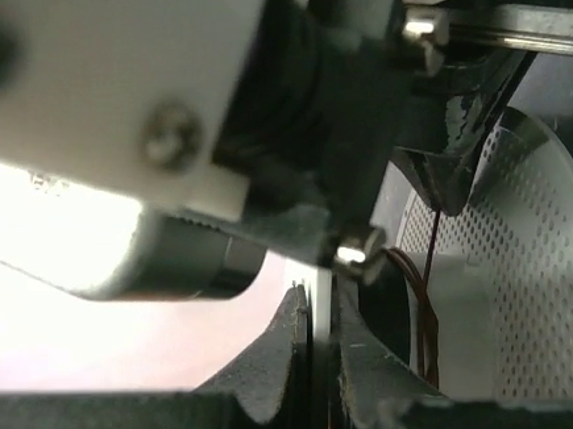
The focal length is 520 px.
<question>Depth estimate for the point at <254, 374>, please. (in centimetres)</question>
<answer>roughly 8.4 centimetres</answer>
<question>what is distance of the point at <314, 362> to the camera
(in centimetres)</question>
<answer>roughly 9.8 centimetres</answer>
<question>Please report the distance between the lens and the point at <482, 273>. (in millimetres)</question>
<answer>roughly 180 millimetres</answer>
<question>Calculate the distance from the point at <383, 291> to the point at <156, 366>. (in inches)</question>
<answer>roughly 15.2 inches</answer>
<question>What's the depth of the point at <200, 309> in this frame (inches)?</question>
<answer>roughly 20.6 inches</answer>
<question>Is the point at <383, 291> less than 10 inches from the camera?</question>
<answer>yes</answer>
